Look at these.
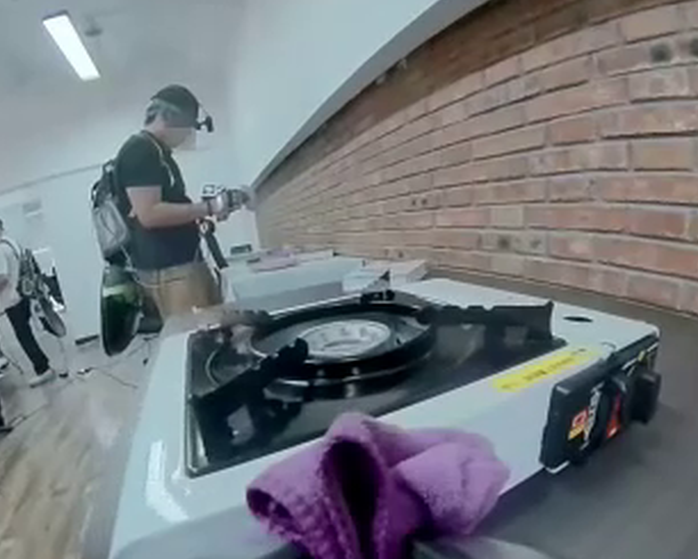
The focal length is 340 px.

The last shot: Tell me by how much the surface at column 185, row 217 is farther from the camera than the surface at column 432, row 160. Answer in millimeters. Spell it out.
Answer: Three hundred ninety-six millimetres
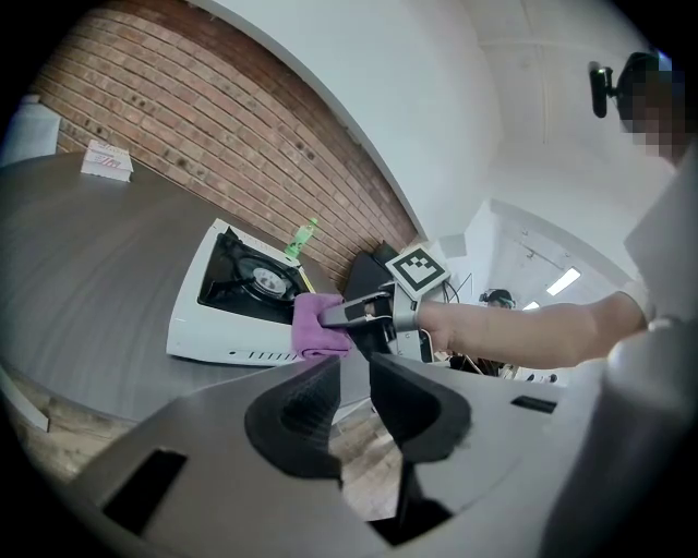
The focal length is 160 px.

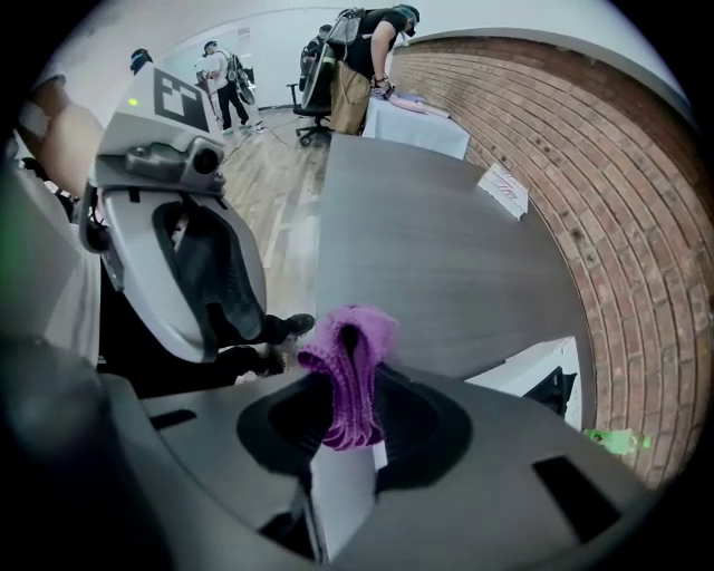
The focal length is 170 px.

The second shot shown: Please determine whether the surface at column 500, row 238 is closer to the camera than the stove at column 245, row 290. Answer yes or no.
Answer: No
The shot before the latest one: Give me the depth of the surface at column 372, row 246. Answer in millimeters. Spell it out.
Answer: One thousand two hundred twenty millimetres
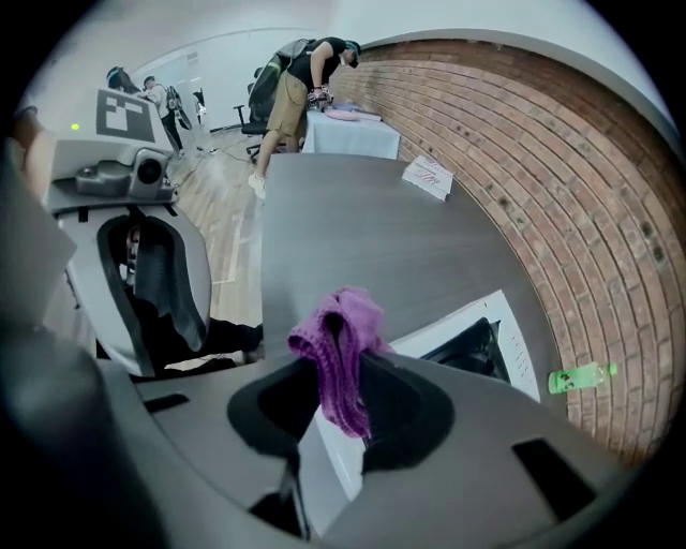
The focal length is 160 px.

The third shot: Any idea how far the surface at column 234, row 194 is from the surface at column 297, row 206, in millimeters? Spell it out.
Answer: Seven hundred one millimetres
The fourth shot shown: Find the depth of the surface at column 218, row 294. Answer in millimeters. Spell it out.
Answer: Nine hundred fifty-two millimetres
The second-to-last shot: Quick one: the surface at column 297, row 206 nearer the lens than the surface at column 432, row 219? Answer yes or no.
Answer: No
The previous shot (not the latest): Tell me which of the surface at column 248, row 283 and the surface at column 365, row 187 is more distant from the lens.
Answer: The surface at column 365, row 187
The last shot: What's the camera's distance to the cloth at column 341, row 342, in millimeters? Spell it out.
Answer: Seventy-five millimetres
